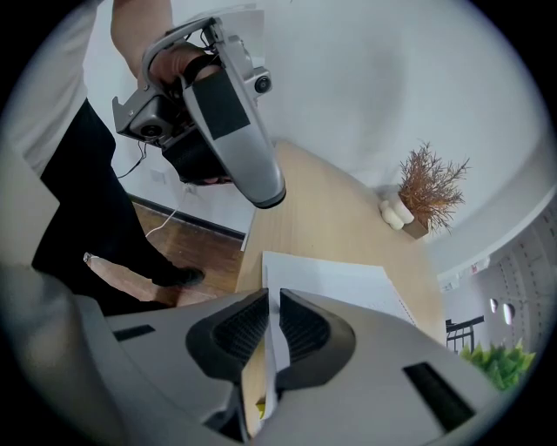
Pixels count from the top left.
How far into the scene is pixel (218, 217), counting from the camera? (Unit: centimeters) 73.3
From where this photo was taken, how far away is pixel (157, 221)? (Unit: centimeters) 70.2
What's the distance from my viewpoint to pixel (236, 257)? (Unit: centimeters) 83.5
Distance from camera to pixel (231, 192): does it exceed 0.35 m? yes
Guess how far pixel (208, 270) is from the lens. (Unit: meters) 0.724
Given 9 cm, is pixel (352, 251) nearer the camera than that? no
